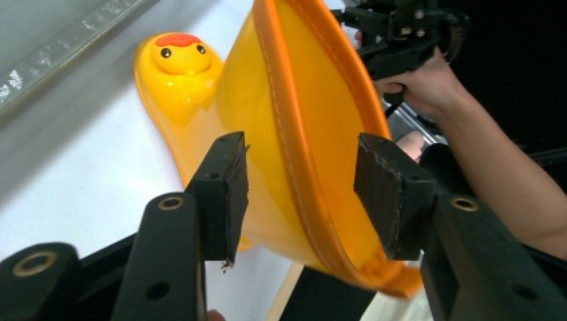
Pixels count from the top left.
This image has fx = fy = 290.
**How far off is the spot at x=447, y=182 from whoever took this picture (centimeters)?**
It's roughly 41.9 cm from the lens.

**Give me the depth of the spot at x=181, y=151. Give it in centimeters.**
It's about 24.8 cm away.

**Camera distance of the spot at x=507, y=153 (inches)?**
Looks like 14.4 in.

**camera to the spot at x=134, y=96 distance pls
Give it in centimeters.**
It's 26.5 cm away.

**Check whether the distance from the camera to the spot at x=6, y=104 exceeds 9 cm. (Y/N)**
Y

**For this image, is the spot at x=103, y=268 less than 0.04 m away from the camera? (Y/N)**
N

